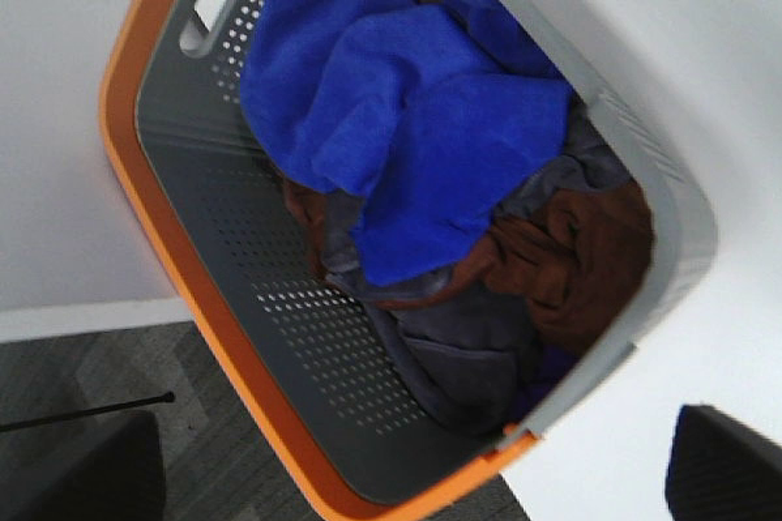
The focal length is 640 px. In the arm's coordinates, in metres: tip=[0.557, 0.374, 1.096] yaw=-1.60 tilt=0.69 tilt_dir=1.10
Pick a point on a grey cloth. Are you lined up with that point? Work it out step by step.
Grey cloth: at (457, 341)
Spot straight below the gripper: (743, 299)
Error right in the image: about -0.164 m
Error up in the image: about -0.037 m
Image right, in the arm's axes = (cos(yaw), sin(yaw)) = (cos(-1.60), sin(-1.60)) = (-0.029, -1.000)
Image up, in the arm's axes = (-sin(yaw), cos(yaw)) = (1.000, -0.029)
Move = error right * image right + error up * image up = -0.164 * (-0.029, -1.000) + (-0.037) * (1.000, -0.029) = (-0.032, 0.165) m
Target = tip + move = (0.557, 0.374) + (-0.032, 0.165) = (0.525, 0.539) m
Length of the move = sqrt((-0.032)^2 + 0.165^2) = 0.168 m
Lined up (within 0.02 m)? 0.168 >= 0.02, so no
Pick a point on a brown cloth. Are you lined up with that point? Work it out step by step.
Brown cloth: at (575, 260)
Spot straight below the gripper: (743, 299)
Error right in the image: about -0.093 m
Error up in the image: about 0.022 m
Image right, in the arm's axes = (cos(yaw), sin(yaw)) = (cos(-1.60), sin(-1.60)) = (-0.029, -1.000)
Image up, in the arm's axes = (-sin(yaw), cos(yaw)) = (1.000, -0.029)
Move = error right * image right + error up * image up = -0.093 * (-0.029, -1.000) + 0.022 * (1.000, -0.029) = (0.025, 0.092) m
Target = tip + move = (0.557, 0.374) + (0.025, 0.092) = (0.582, 0.466) m
Length of the move = sqrt(0.025^2 + 0.092^2) = 0.095 m
Lined up (within 0.02 m)? 0.095 >= 0.02, so no
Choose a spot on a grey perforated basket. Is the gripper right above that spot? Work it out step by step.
Grey perforated basket: at (260, 351)
Spot straight below the gripper: (743, 299)
Error right in the image: about -0.253 m
Error up in the image: about -0.040 m
Image right, in the arm's axes = (cos(yaw), sin(yaw)) = (cos(-1.60), sin(-1.60)) = (-0.029, -1.000)
Image up, in the arm's axes = (-sin(yaw), cos(yaw)) = (1.000, -0.029)
Move = error right * image right + error up * image up = -0.253 * (-0.029, -1.000) + (-0.040) * (1.000, -0.029) = (-0.033, 0.254) m
Target = tip + move = (0.557, 0.374) + (-0.033, 0.254) = (0.524, 0.628) m
Length of the move = sqrt((-0.033)^2 + 0.254^2) = 0.256 m
Lined up (within 0.02 m)? 0.256 >= 0.02, so no
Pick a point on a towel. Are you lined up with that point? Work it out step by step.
Towel: at (405, 118)
Spot straight below the gripper: (743, 299)
Error right in the image: about -0.204 m
Error up in the image: about 0.117 m
Image right, in the arm's axes = (cos(yaw), sin(yaw)) = (cos(-1.60), sin(-1.60)) = (-0.029, -1.000)
Image up, in the arm's axes = (-sin(yaw), cos(yaw)) = (1.000, -0.029)
Move = error right * image right + error up * image up = -0.204 * (-0.029, -1.000) + 0.117 * (1.000, -0.029) = (0.123, 0.201) m
Target = tip + move = (0.557, 0.374) + (0.123, 0.201) = (0.680, 0.575) m
Length of the move = sqrt(0.123^2 + 0.201^2) = 0.236 m
Lined up (within 0.02 m)? 0.236 >= 0.02, so no
